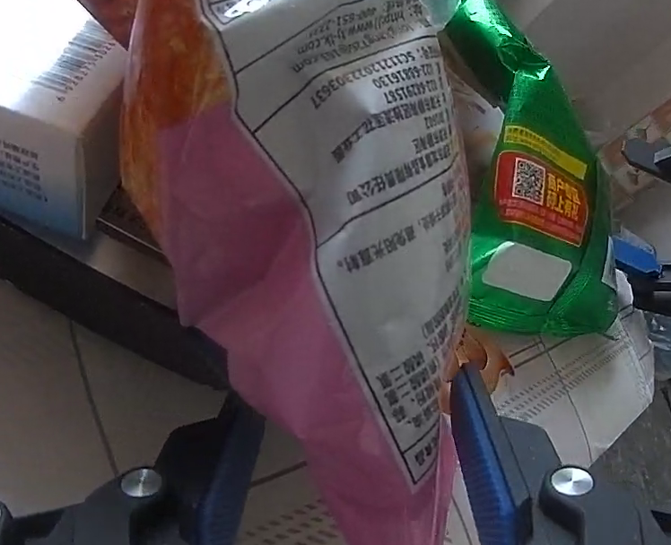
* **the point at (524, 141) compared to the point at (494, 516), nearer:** The point at (494, 516).
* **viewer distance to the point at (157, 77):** 7.4cm.
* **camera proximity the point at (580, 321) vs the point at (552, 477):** The point at (552, 477).
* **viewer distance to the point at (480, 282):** 22.7cm.
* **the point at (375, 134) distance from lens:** 7.7cm.
